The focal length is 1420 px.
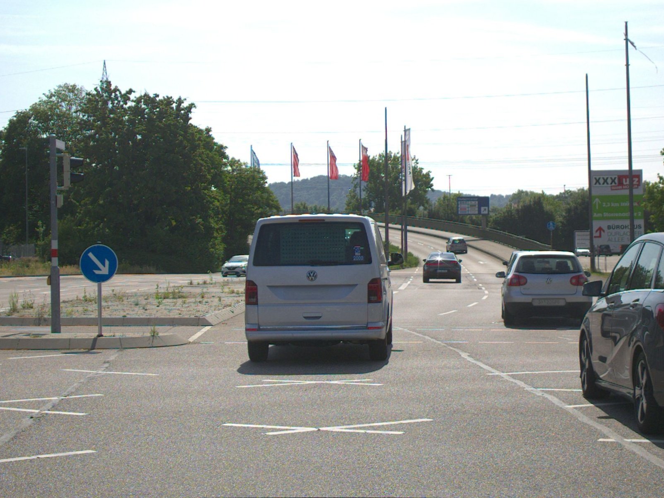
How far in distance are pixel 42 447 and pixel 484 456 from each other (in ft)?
10.7

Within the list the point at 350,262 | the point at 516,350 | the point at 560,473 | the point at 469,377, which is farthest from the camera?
the point at 516,350

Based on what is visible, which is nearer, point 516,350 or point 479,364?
point 479,364

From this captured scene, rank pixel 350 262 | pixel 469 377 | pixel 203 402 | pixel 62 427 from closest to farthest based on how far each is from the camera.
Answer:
pixel 62 427
pixel 203 402
pixel 469 377
pixel 350 262

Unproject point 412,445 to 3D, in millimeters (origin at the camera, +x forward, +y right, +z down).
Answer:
(10319, 586, 1414)

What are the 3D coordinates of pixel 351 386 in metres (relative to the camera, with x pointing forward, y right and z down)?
(14.98, 0.21, 1.44)

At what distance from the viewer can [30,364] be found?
18.4 metres

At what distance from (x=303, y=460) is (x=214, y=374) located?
7313 millimetres

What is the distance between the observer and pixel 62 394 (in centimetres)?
1427

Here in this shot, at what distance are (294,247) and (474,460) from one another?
8.30m

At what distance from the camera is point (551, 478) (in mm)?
8867

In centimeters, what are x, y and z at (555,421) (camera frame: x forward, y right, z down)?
(1162, 182, 140)

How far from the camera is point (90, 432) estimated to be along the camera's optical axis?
11.4m

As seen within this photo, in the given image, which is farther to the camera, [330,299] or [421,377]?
[330,299]

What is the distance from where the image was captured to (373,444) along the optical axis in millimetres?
10499

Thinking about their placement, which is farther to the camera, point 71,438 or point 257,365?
point 257,365

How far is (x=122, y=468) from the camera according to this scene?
31.0 ft

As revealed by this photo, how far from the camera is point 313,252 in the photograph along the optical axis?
17.6 m

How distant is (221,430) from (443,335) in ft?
43.8

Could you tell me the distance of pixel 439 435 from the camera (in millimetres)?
10932

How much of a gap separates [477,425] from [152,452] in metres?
2.77

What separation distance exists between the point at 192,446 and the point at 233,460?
799mm

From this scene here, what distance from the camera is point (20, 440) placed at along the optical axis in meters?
10.8
